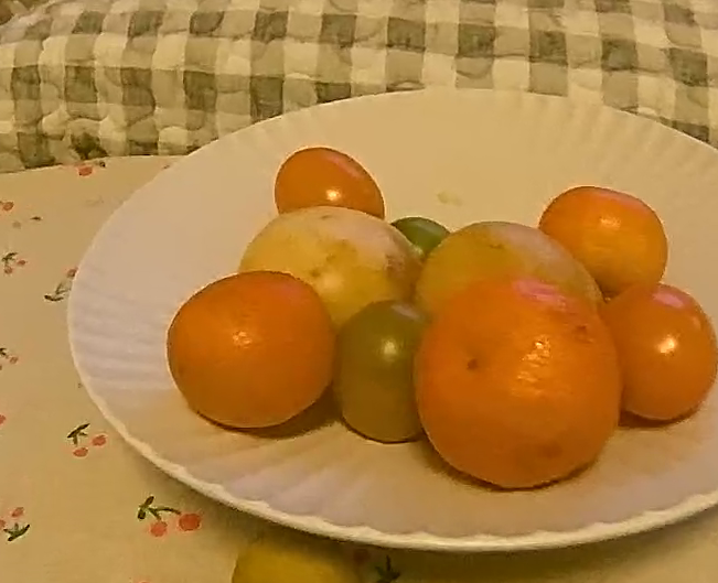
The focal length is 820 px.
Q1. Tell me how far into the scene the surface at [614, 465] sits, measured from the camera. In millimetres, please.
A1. around 164 millimetres

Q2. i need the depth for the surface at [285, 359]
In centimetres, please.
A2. around 17.2 centimetres

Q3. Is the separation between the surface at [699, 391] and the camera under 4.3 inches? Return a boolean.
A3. false

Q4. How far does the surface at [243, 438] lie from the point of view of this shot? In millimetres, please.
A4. around 179 millimetres

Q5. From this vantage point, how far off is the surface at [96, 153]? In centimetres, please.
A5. around 38.0 centimetres

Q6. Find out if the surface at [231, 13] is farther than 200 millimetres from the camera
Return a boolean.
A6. true

